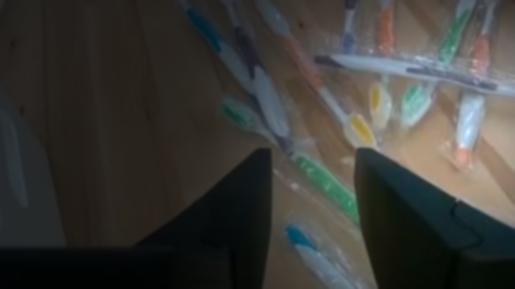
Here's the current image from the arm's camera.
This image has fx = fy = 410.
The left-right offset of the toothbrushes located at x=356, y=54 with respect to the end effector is 40 millimetres to the right.
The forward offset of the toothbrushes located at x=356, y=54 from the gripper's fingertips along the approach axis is 173 millimetres.
